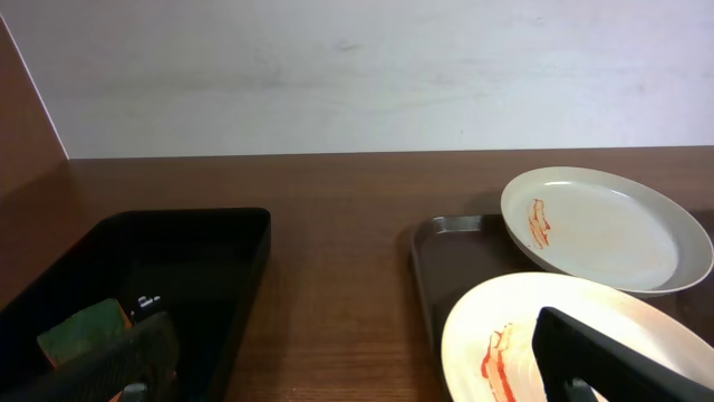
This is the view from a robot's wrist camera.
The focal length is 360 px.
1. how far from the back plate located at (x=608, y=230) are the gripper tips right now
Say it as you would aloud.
Sixteen inches.
